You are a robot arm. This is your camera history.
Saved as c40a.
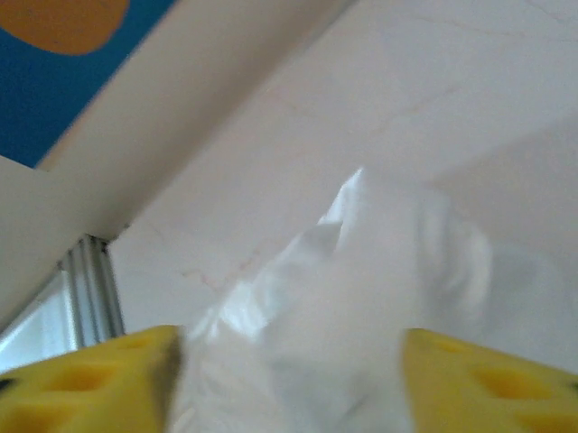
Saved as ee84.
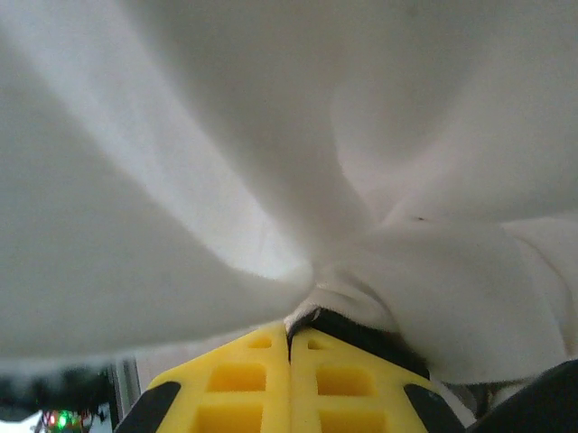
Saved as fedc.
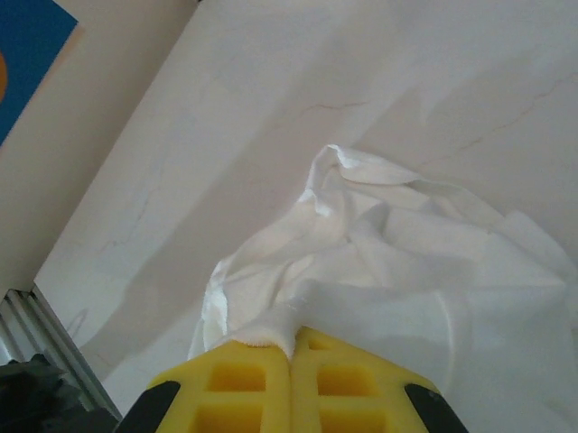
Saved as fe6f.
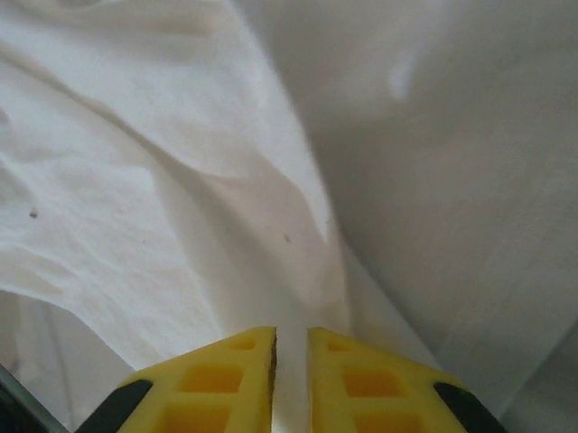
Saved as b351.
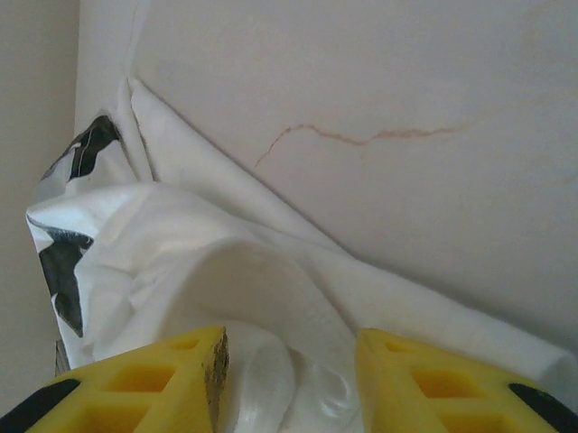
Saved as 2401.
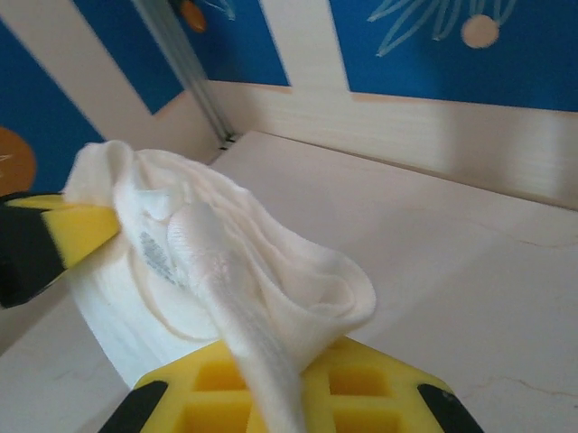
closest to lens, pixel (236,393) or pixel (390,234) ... pixel (236,393)
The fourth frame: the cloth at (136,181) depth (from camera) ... 14.8 cm
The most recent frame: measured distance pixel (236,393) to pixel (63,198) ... 22.2 cm
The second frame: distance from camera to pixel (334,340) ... 8.1 cm
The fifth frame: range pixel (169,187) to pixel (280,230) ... 6.5 cm
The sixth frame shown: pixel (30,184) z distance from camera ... 61.6 cm
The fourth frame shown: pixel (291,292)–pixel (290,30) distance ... 7.8 cm
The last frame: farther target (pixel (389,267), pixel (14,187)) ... pixel (14,187)
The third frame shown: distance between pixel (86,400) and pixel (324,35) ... 53.3 cm
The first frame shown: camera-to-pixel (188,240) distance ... 45.4 cm
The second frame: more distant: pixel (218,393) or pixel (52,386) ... pixel (52,386)
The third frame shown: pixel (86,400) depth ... 41.6 cm
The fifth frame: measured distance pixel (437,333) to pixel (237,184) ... 11.0 cm
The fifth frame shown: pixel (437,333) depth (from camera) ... 8.8 cm
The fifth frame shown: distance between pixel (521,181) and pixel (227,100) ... 13.7 cm
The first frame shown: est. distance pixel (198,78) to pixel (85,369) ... 49.8 cm
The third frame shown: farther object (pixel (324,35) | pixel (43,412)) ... pixel (324,35)
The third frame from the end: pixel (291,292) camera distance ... 11.7 cm
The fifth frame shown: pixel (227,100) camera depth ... 17.9 cm
